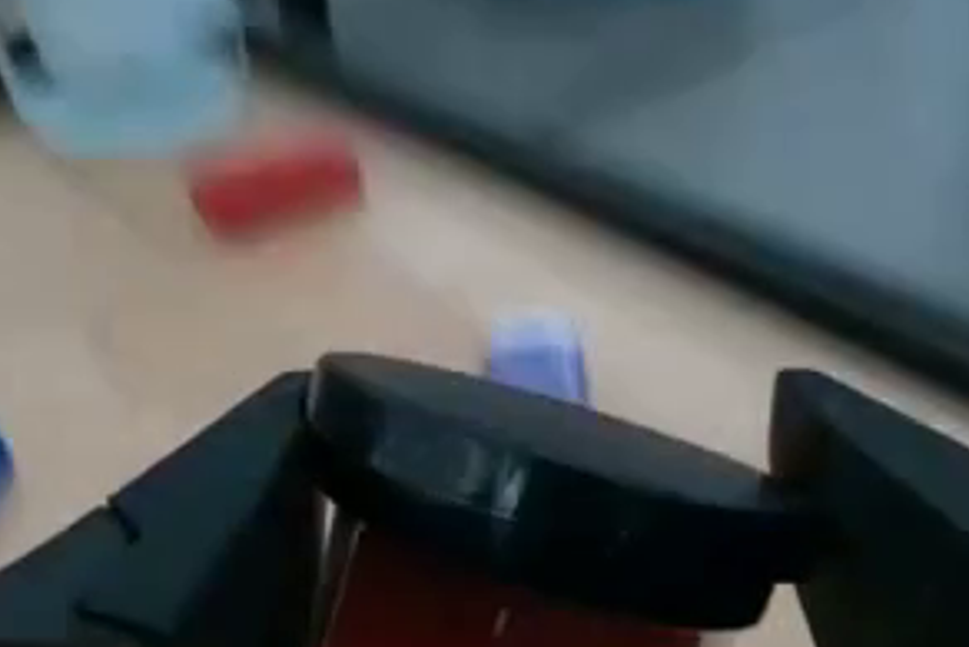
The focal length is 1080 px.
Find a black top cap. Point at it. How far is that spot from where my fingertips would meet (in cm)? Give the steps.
Where the fingertips would meet: pixel (548, 411), depth ≈ 10.9 cm
Black top cap: pixel (612, 519), depth ≈ 7.7 cm
Ahead = object depth - fingertip depth = 7.7 - 10.9 = -3.2 cm
Right of the fingertips ≈ 0.2 cm
Down from the fingertips ≈ 0.2 cm
Distance = sqrt(ahead^2 + right^2 + down^2) = sqrt((-3.2)^2 + 0.2^2 + 0.2^2) = 3.2 cm
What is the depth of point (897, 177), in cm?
208.3
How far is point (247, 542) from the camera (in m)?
0.07
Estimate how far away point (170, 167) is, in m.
0.47
